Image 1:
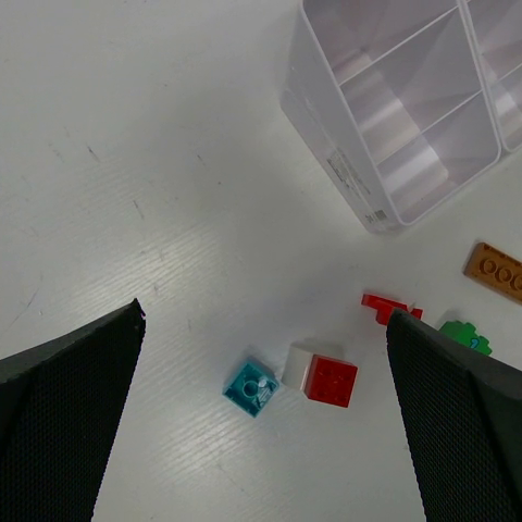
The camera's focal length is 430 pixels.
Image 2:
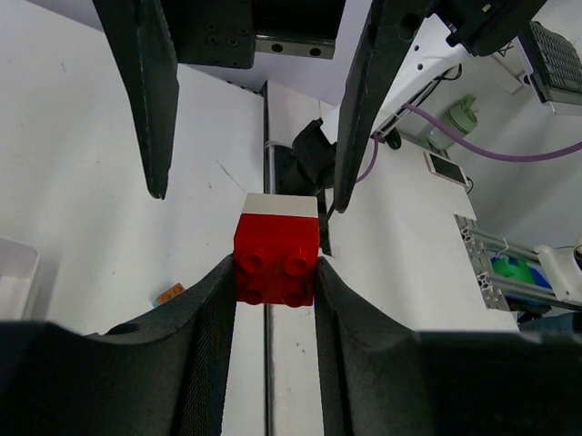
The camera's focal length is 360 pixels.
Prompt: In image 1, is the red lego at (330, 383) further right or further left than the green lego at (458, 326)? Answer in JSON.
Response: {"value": "left"}

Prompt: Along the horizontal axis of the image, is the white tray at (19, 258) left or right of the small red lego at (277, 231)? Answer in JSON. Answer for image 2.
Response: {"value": "left"}

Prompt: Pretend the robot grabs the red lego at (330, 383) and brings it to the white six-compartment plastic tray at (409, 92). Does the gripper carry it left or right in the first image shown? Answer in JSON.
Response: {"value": "right"}

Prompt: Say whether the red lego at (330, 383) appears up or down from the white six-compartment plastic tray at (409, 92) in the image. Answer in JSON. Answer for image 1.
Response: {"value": "down"}

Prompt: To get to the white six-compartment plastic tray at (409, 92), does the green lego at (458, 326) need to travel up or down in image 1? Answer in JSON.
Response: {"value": "up"}

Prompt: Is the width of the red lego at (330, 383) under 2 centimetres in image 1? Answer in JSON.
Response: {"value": false}

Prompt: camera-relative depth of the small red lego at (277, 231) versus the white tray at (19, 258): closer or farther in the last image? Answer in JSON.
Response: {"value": "closer"}

